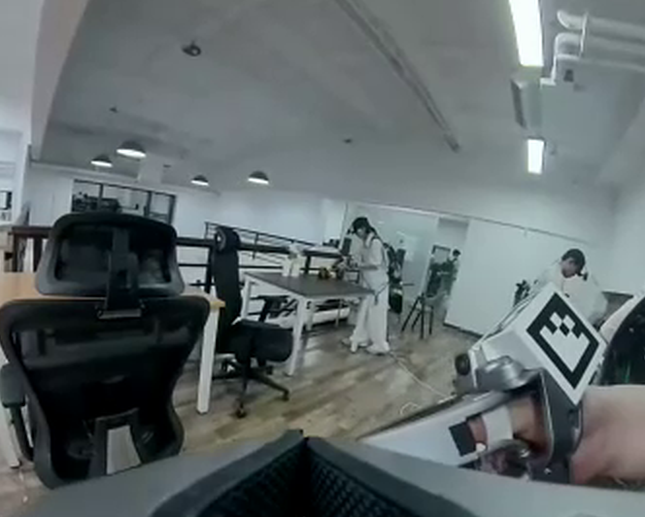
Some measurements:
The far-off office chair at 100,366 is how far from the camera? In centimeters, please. 57.9cm from the camera.
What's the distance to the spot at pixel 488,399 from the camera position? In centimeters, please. It's 16.8cm away.
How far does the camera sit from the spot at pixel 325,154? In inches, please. Roughly 249.2in from the viewpoint.
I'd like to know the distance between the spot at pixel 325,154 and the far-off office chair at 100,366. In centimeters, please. About 631.6cm, straight-line.
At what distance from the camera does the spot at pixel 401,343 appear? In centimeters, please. It's about 408.4cm away.
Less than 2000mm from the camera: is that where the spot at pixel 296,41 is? No
